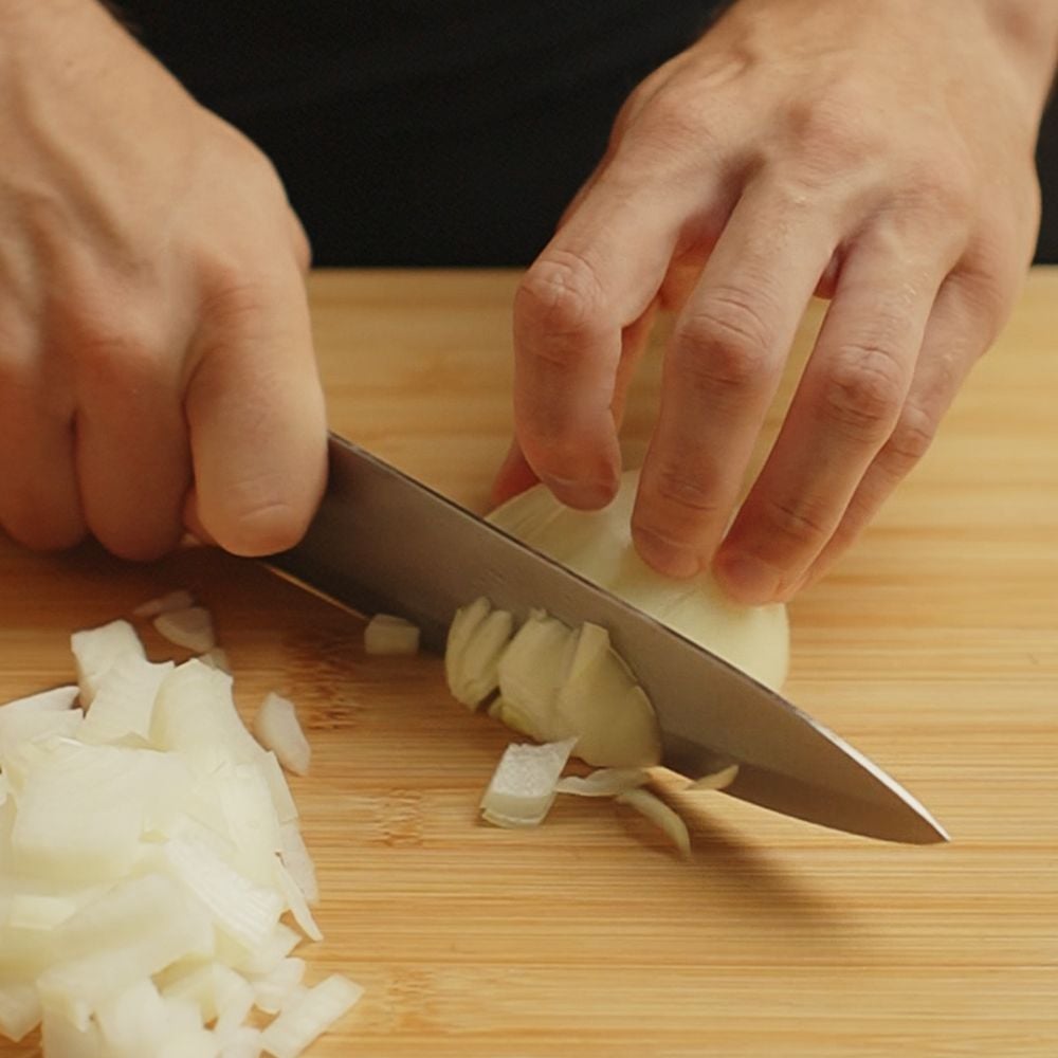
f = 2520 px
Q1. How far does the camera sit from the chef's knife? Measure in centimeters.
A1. 57.9

